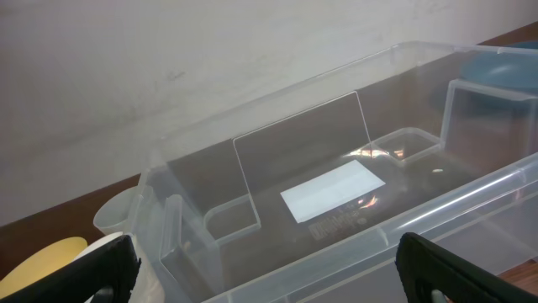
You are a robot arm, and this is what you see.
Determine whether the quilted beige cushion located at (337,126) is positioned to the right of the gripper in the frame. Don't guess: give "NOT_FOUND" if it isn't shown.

NOT_FOUND

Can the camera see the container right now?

yes

